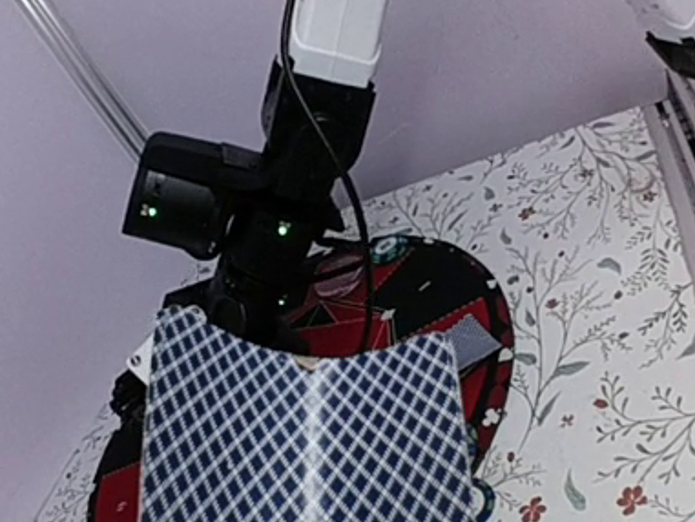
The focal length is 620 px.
Which is closer to where the photo was taken from, the surface at (19,245) or the surface at (168,515)? The surface at (168,515).
Which is closer to where the photo was taken from, the surface at (298,59) or the surface at (518,358)? The surface at (298,59).
Which is closer to where the photo was taken from, the surface at (382,86) or the surface at (194,362)? The surface at (194,362).
How far do you reckon the surface at (518,358) is from the surface at (382,86)? 45.4 cm.
What's the depth of the surface at (564,55) in this frame? 70.1 cm.
